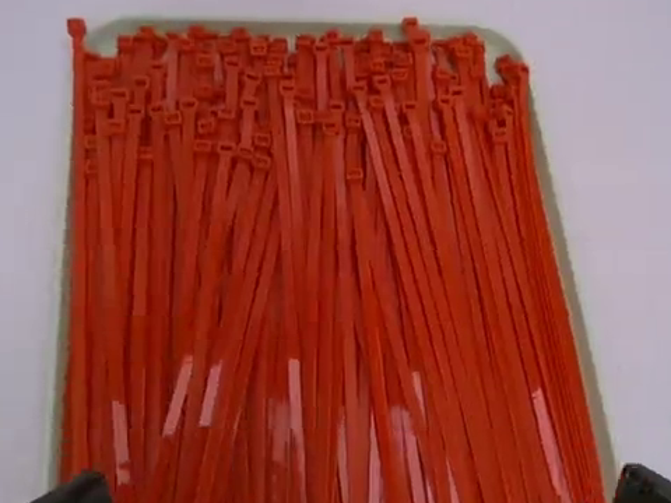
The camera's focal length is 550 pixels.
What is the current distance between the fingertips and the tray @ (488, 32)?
0.331 metres
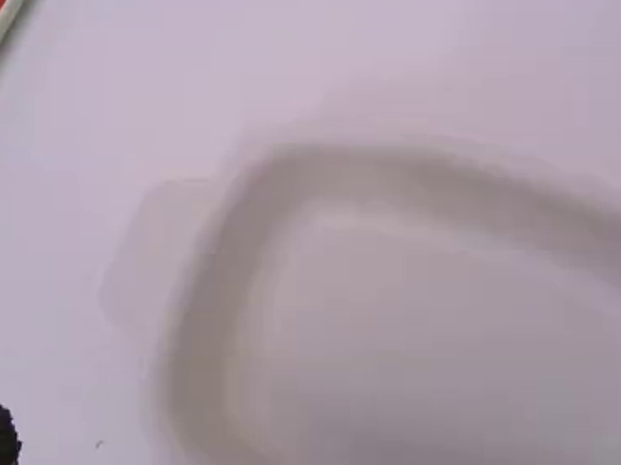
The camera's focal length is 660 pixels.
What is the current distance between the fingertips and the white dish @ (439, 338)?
0.162 metres
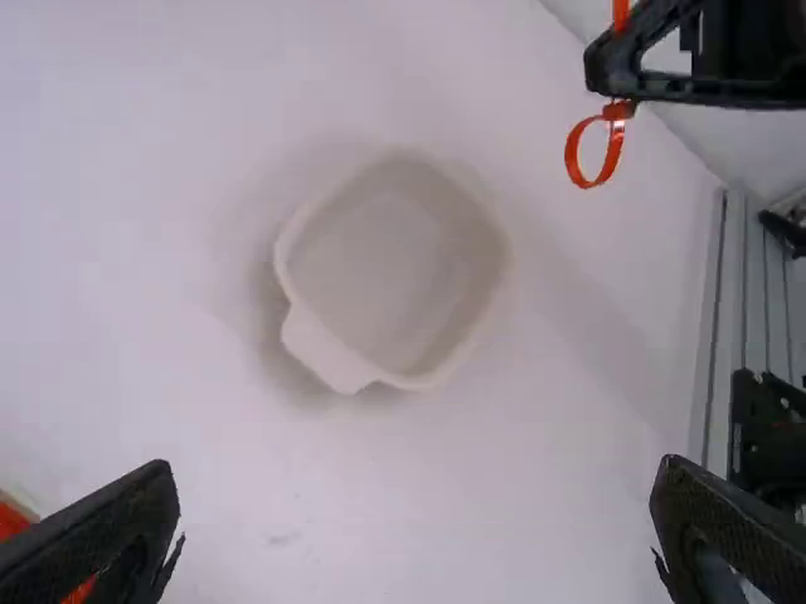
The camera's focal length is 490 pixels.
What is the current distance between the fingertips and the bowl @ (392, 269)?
0.292 metres
